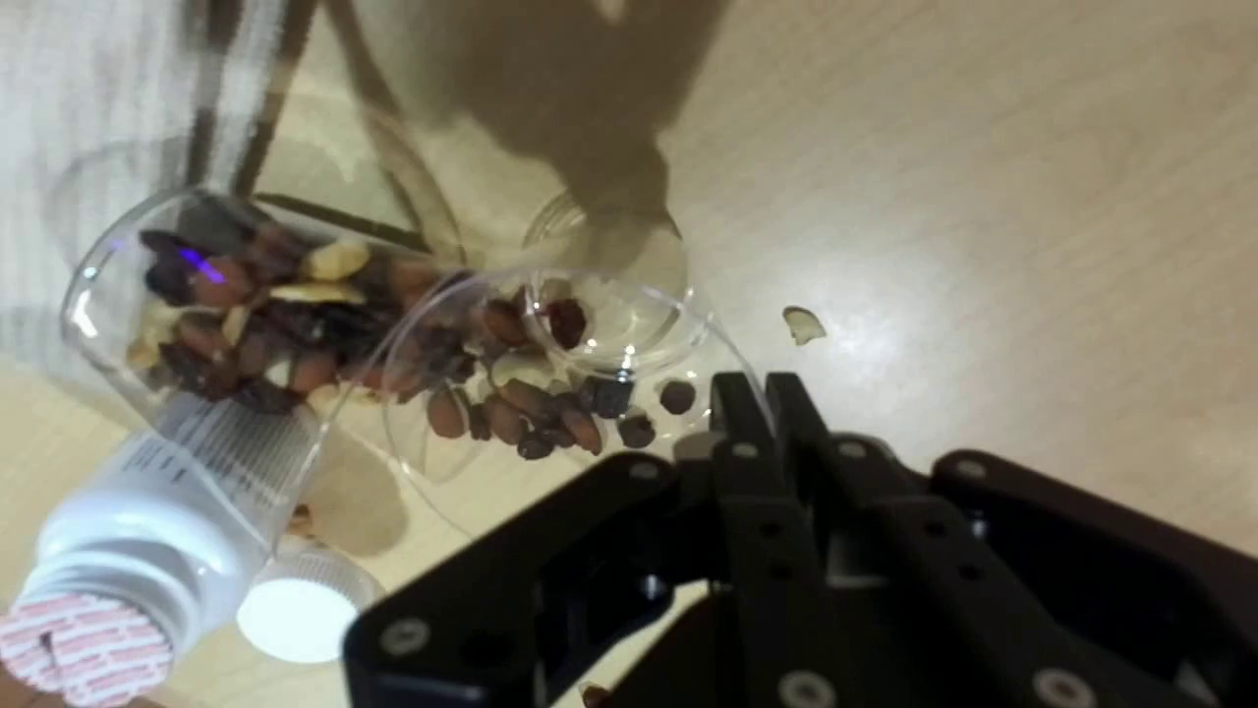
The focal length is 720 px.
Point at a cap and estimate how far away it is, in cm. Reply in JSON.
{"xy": [312, 591], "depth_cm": 25.9}
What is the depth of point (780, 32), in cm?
19.0
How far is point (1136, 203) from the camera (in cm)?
21.8
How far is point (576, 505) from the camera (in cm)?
11.1
